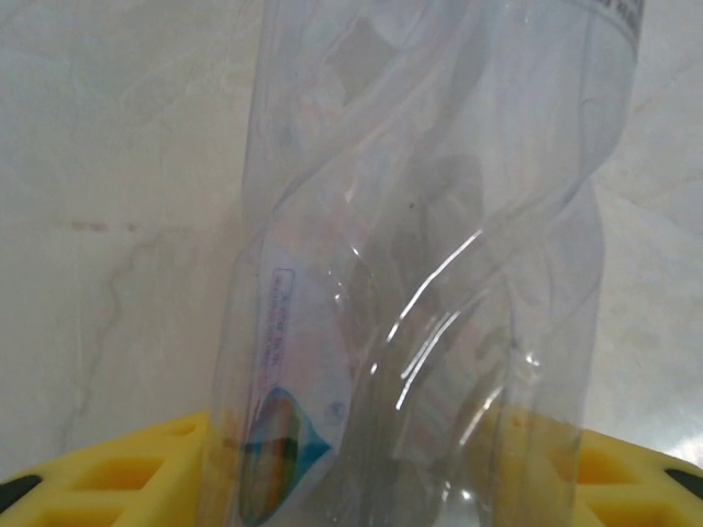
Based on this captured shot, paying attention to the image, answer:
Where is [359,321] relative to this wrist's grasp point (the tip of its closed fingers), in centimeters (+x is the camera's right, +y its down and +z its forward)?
(0.2, -2.3, 0.2)

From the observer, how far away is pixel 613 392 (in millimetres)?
98

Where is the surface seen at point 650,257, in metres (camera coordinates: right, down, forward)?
(0.070, -0.002, 0.098)

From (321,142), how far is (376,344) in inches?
1.91

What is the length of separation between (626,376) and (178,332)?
106 mm

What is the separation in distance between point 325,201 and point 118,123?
5.8 cm

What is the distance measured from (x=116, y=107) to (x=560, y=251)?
113 mm

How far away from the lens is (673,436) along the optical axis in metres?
0.097

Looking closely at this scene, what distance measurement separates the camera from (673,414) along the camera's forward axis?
97 mm

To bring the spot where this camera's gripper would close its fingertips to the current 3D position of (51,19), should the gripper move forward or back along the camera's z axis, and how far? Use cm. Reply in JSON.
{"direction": "forward", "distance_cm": 1.8}

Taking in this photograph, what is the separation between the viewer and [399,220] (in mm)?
98

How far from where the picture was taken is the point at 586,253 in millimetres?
98

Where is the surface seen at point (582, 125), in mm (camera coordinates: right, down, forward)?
(54, -32, 97)

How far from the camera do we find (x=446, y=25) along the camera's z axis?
0.100 metres

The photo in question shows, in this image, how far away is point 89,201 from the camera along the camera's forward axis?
4.29 inches

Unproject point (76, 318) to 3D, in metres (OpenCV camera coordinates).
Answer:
(-0.068, 0.014, 0.109)

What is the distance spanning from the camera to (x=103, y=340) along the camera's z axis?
10.8 cm

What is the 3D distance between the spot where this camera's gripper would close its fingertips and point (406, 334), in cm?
2.4

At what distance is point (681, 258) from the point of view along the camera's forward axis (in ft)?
0.319

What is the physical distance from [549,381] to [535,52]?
0.074 metres

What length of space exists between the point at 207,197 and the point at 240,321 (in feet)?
0.104

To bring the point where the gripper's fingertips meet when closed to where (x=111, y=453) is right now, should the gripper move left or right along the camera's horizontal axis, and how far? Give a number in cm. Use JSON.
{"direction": "left", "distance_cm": 3.8}
